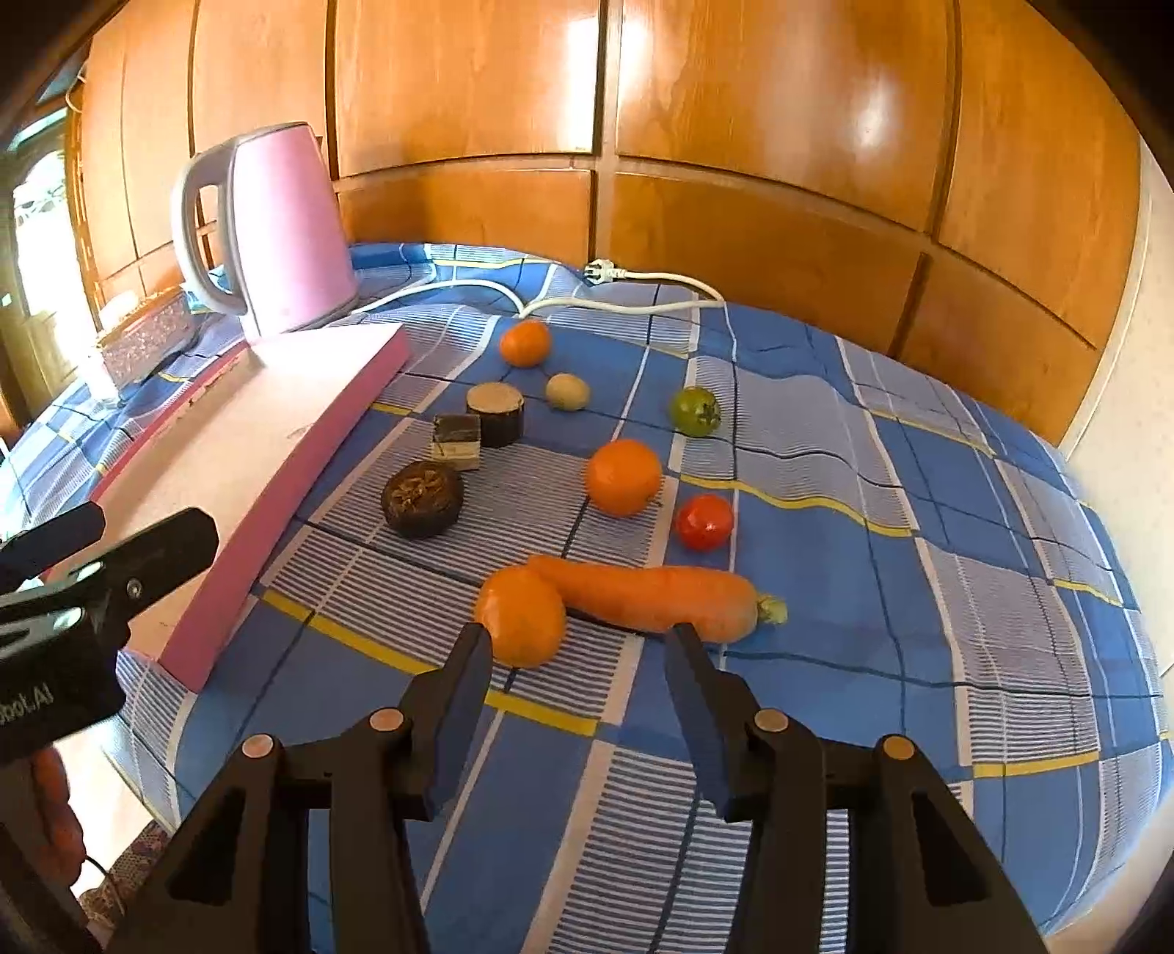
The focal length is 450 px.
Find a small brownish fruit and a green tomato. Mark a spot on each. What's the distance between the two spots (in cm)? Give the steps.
Small brownish fruit: at (567, 391), depth ≈ 29.0 cm
Green tomato: at (695, 412), depth ≈ 27.3 cm
Difference across the image ≈ 8.3 cm
Depth difference = 29.0 - 27.3 = 1.7 cm
Distance = √(difference across the image² + depth difference²) = √(8.3² + 1.7²) = 8.5 cm
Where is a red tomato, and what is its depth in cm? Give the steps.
Pixel: (703, 522)
Edges: (674, 523), (734, 523)
Size in the image = 734 - 674 = 60 px
True size ≈ 2.9 cm
Distance = focal length × true size / size in the image = 450 × 2.9 / 60 = 21.8 cm
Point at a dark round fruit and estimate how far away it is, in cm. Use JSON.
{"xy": [423, 500], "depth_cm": 20.4}
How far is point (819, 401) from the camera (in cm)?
31.7
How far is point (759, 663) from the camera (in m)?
0.17
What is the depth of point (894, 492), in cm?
26.1
